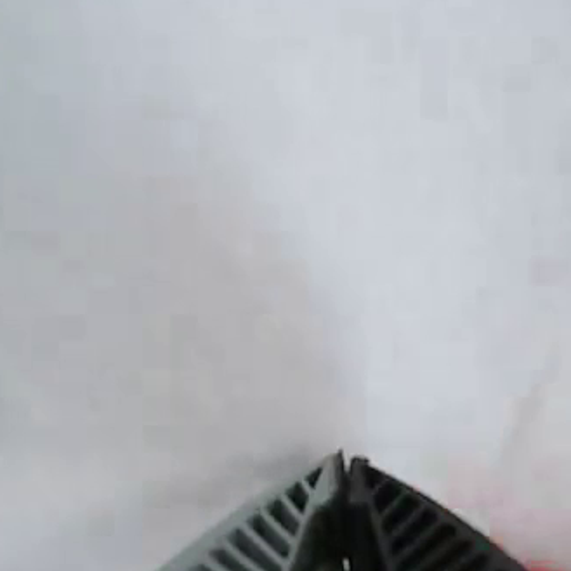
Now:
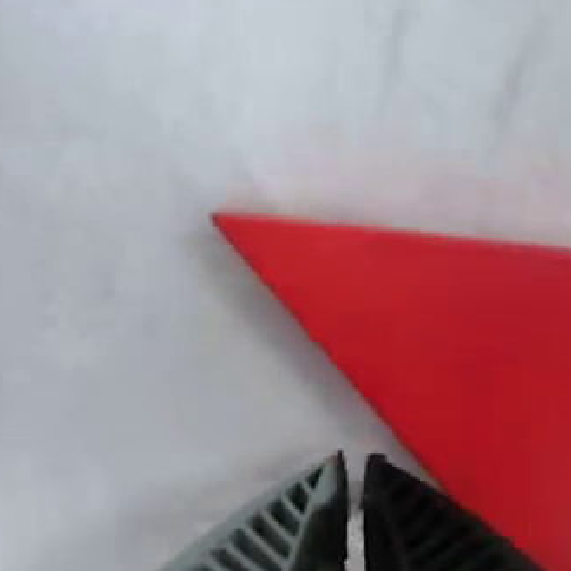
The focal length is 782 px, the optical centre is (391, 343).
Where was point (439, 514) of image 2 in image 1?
on the gripper
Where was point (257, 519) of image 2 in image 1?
on the gripper
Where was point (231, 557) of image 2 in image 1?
on the gripper
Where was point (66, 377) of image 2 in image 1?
out of view
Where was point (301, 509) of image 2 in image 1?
on the gripper
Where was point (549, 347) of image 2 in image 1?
out of view
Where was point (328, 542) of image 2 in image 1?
on the gripper
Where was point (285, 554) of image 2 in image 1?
on the gripper
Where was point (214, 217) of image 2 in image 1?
hidden
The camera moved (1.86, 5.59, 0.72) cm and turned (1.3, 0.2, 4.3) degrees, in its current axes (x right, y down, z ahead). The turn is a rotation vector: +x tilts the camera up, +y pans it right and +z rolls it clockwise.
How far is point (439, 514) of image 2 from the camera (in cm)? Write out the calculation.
Same point in image 1: it moves with the camera, so can't triangulate
Estimated depth: about 10.9 cm
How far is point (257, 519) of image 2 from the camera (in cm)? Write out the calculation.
Same point in image 1: it moves with the camera, so can't triangulate
Estimated depth: about 10.7 cm
